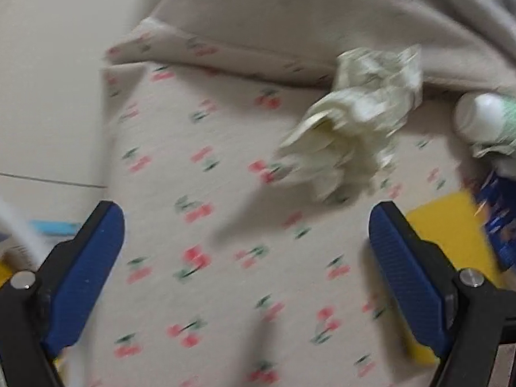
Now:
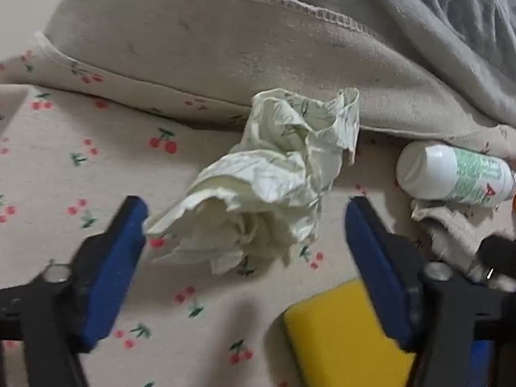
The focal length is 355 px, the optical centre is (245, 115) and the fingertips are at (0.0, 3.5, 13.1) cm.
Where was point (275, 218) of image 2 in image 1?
[365, 144]
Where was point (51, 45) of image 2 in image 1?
[169, 26]
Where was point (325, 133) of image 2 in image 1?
[397, 77]
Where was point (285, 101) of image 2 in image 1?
[365, 56]
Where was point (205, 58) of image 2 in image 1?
[300, 28]
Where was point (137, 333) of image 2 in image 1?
[254, 254]
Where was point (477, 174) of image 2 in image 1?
out of view
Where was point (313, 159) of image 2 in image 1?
[389, 96]
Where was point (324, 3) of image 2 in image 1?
out of view
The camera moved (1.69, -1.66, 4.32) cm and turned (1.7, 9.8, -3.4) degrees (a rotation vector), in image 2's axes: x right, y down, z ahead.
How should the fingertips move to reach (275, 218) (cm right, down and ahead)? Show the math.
In image 1: (365, 144)
Lens distortion: small
With the camera's turn undone = (365, 144) rotated by (-1.7, -9.8, 3.4) degrees = (299, 158)
Parallax in y = 158 − 218 = -60 px
Pixels from centre = 158 − 115 = 43 px
Depth = (focal length × move down − pixels from centre × move ahead) ÷ parallax = (355 × (-1.66) − 43 × 4.32) ÷ (-60) = (-589.3 − 185.76) ÷ (-60) = -775.06 ÷ (-60) = 12.9 cm
Right of the camera ≈ 1.1 cm
Down from the camera ≈ 3.9 cm
Offset = (right, down, depth) − fingertips = (1.1, 3.9, 12.9) − (0.0, 3.5, 13.1) = (1.1, 0.4, -0.2) cm
Between the fingers? yes
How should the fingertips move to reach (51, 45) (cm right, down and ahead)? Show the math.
In image 1: (169, 26)
Lens distortion: too large to triangulate
Depth ≈ 15.4 cm
Right of the camera ≈ -9.6 cm
Down from the camera ≈ -3.5 cm
Offset = (right, down, depth) − fingertips = (-9.6, -3.5, 15.4) − (0.0, 3.5, 13.1) = (-9.6, -7.0, 2.3) cm
Between the fingers? no
